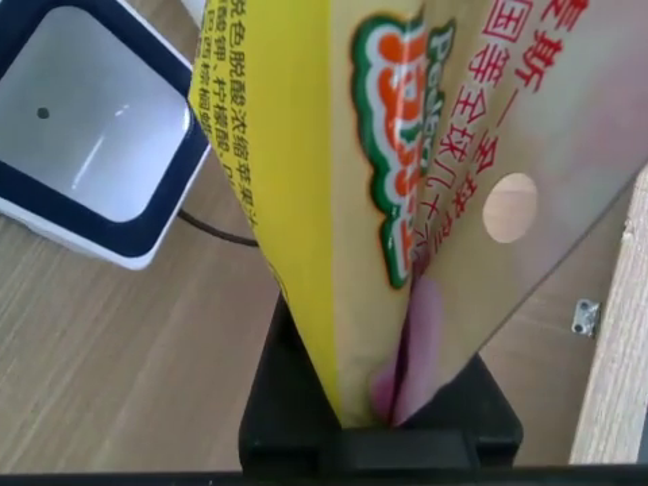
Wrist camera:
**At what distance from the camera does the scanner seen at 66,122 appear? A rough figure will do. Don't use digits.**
nineteen centimetres

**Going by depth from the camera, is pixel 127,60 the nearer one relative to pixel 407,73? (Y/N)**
N

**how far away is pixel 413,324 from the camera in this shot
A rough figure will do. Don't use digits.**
seven centimetres

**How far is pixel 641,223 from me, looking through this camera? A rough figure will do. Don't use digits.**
twenty-five centimetres

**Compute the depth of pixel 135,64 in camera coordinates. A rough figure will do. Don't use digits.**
twenty-one centimetres

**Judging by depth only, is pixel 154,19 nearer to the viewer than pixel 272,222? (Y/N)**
N

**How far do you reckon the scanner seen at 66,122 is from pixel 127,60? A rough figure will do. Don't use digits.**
four centimetres

